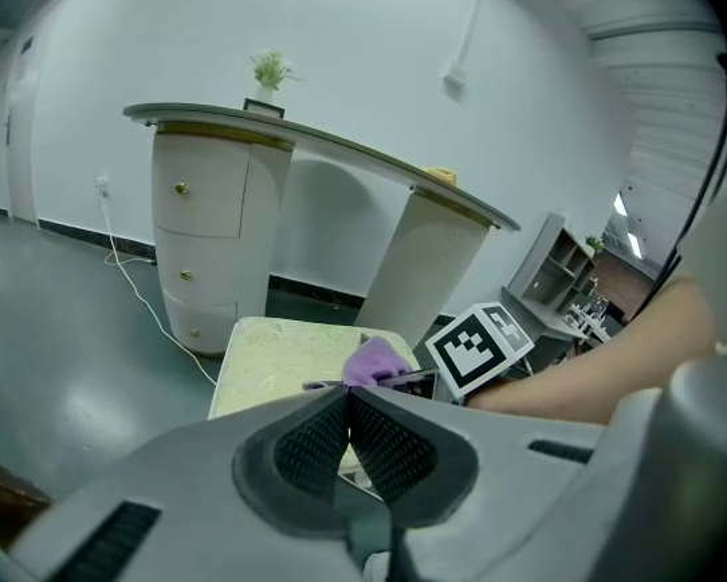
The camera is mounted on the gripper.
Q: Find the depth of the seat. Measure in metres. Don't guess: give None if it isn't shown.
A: About 0.292 meters from the camera.
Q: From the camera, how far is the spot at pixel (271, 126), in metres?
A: That's 0.283 meters.
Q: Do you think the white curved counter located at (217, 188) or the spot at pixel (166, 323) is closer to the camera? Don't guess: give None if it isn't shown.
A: That's the white curved counter located at (217, 188).
